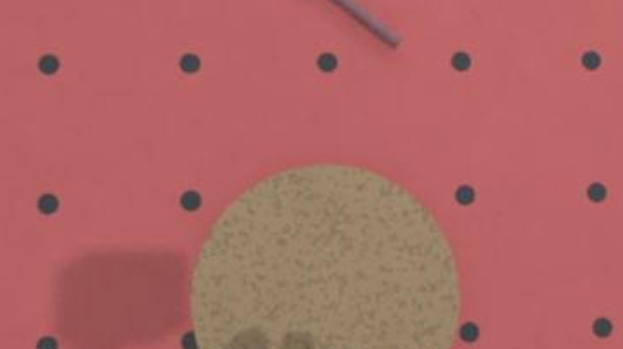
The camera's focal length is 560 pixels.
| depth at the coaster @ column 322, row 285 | 19.7 cm |
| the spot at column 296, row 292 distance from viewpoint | 19.7 cm |
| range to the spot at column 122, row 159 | 20.2 cm |
